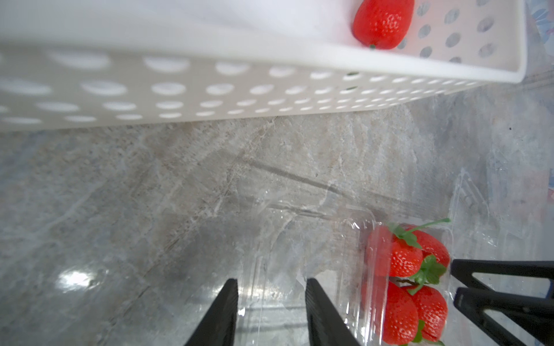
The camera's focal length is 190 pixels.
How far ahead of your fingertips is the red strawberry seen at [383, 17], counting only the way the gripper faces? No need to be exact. 11 cm.
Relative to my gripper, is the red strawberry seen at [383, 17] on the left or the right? Right.
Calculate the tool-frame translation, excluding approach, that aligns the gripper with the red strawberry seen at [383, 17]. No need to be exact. Right by 8 cm, then up by 12 cm.
